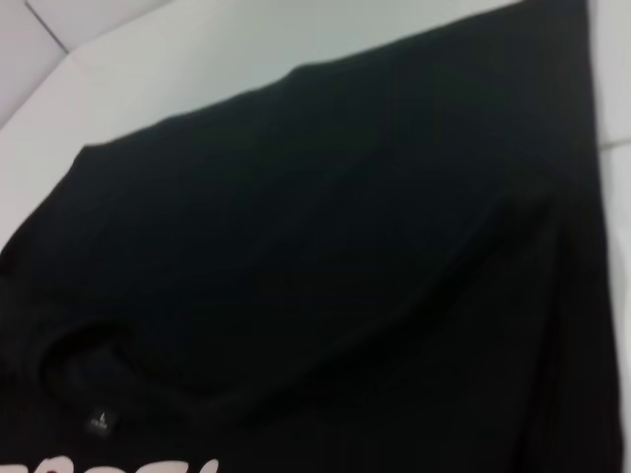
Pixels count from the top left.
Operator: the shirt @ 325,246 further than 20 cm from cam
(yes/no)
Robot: yes
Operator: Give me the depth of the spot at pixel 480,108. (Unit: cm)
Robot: 40.5 cm
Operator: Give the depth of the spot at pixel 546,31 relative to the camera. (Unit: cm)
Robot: 43.3 cm
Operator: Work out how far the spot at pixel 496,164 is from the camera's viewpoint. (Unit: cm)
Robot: 35.8 cm
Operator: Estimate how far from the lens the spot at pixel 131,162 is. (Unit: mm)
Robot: 621 mm
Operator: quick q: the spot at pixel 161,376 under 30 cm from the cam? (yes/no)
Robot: no
